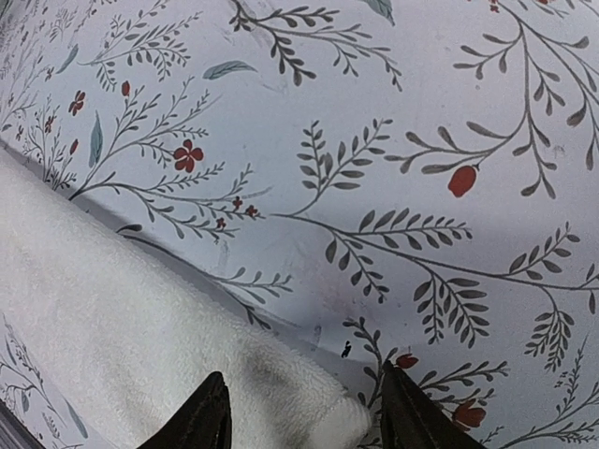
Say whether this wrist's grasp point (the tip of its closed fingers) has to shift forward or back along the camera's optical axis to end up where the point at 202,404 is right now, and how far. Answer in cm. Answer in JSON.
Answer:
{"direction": "back", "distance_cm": 2.2}

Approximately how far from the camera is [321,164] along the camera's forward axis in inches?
4.11

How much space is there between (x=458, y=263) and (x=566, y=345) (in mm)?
52

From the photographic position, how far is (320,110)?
0.346 ft

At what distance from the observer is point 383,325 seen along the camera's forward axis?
0.316ft

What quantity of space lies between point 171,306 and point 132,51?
133 millimetres

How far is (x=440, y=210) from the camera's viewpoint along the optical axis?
0.093m

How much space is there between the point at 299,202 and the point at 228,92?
0.054m

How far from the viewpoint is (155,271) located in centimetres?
11.4

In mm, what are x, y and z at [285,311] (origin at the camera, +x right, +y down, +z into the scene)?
(-5, 30, 106)

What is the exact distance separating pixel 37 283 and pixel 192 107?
146mm

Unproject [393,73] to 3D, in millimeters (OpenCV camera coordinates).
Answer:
(32, -51, 98)

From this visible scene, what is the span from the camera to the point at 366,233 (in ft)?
0.326

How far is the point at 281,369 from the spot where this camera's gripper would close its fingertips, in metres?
0.010

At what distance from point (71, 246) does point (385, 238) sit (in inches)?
5.71

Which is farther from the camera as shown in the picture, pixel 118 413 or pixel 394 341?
pixel 118 413

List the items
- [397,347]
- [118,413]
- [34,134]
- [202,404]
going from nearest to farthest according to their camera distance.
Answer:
[202,404] < [397,347] < [118,413] < [34,134]

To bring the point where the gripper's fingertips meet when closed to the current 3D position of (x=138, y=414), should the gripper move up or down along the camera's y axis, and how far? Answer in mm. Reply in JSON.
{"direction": "down", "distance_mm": 40}

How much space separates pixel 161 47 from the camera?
13.1 cm

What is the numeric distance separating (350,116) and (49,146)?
0.189 meters

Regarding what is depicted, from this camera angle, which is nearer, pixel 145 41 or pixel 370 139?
pixel 370 139

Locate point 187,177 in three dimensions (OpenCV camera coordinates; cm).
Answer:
(-4.5, -1.8, 12.0)

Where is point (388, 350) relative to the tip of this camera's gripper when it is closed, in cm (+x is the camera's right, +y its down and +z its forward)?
(2.7, -1.1, 0.2)

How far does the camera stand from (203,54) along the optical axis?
12.2cm

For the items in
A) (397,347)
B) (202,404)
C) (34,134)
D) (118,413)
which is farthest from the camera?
(34,134)

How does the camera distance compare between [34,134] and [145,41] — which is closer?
[145,41]

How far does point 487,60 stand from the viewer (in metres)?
0.088
